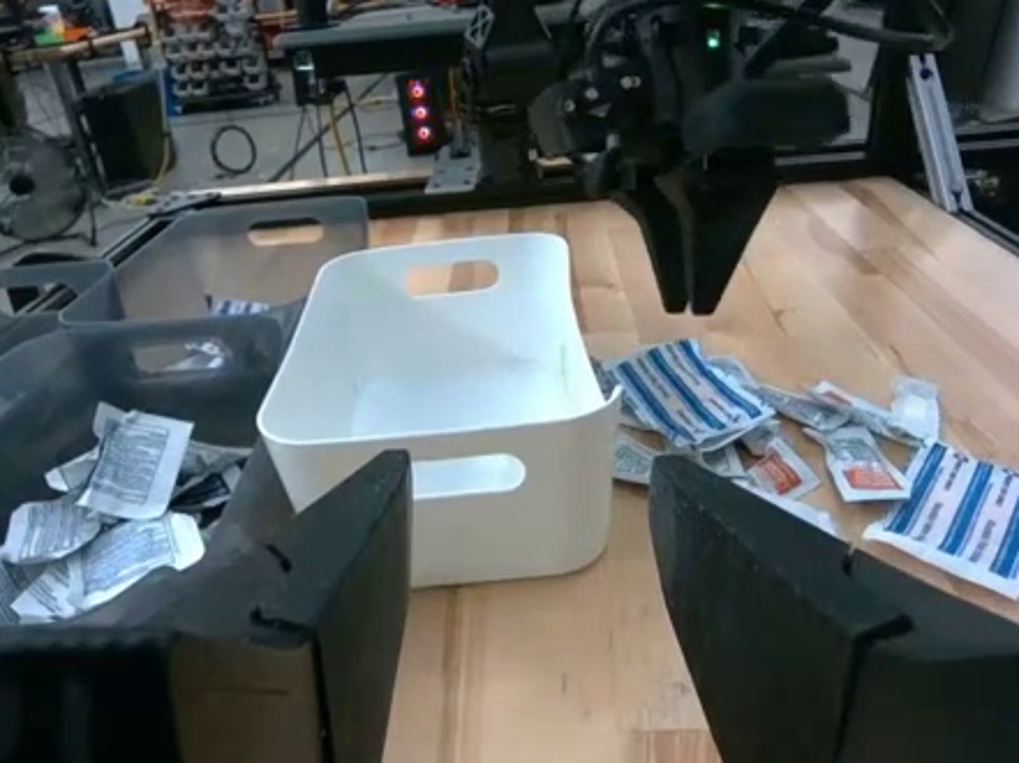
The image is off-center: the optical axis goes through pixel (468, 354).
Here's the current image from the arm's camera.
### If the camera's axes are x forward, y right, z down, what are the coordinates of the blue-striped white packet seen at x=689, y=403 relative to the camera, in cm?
38.0, 11.2, 2.5

